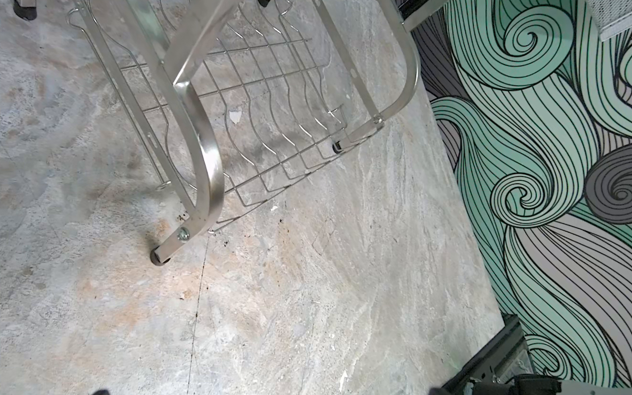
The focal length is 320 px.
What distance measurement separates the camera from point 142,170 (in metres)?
0.279

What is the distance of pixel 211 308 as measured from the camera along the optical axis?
0.285m

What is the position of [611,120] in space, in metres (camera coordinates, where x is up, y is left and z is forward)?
(0.125, -0.521, 0.670)

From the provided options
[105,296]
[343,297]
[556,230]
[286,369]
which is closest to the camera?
[105,296]

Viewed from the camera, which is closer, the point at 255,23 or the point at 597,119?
the point at 255,23

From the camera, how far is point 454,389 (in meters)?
0.512

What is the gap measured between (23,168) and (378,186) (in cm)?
45.8

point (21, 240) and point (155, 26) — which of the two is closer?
point (155, 26)

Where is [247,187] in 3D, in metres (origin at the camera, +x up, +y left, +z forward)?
(0.009, 0.079, 0.357)

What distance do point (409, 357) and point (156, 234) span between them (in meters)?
0.384

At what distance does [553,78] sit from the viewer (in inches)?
28.33

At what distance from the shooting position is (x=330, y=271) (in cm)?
41.0

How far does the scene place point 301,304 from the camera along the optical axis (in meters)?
0.362

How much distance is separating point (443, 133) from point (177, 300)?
766 mm

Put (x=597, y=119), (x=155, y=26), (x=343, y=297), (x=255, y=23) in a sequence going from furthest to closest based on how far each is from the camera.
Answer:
1. (x=597, y=119)
2. (x=255, y=23)
3. (x=343, y=297)
4. (x=155, y=26)

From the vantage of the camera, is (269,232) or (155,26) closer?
(155,26)

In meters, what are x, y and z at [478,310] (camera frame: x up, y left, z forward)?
(-0.206, -0.305, 0.656)

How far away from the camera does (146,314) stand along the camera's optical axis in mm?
244

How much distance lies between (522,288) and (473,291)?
0.581 ft

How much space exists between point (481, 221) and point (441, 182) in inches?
7.12

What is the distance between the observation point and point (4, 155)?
0.209 metres

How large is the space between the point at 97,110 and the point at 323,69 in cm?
35.7

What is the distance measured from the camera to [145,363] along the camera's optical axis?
23.3 centimetres
